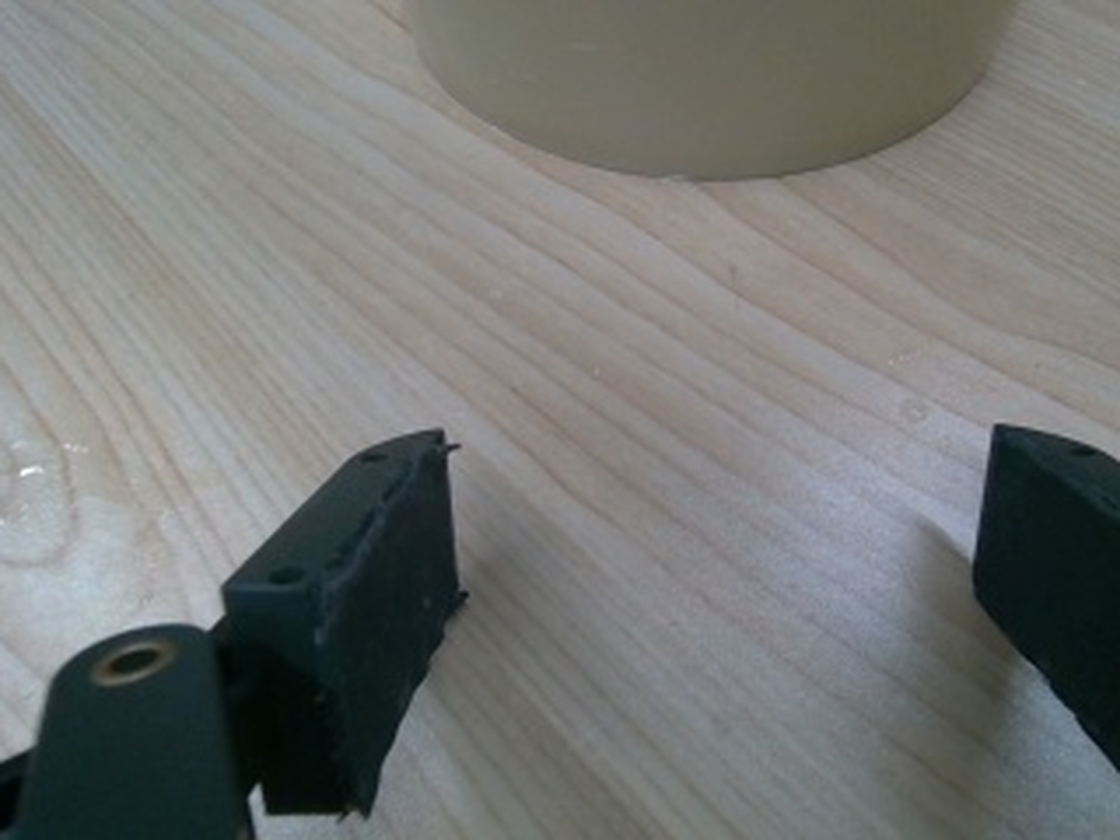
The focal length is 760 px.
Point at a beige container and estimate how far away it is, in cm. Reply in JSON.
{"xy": [694, 89], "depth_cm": 12.5}
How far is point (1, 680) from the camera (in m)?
0.10
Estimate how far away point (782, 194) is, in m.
0.14
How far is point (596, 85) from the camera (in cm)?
12.9
